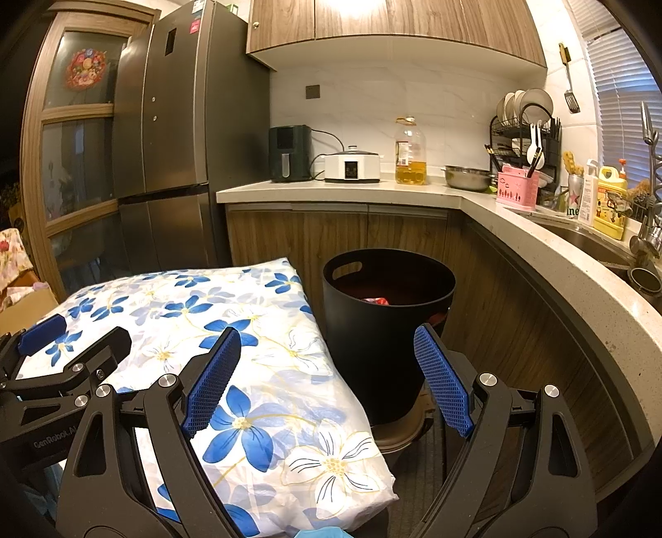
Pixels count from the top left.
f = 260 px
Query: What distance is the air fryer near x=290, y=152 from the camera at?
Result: about 118.6 centimetres
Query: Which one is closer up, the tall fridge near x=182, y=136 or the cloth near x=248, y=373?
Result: the cloth
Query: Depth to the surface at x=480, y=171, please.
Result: about 99.0 centimetres
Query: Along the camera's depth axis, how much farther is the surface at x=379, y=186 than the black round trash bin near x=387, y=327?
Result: about 64.7 centimetres
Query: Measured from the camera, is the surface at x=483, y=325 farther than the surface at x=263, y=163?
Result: no
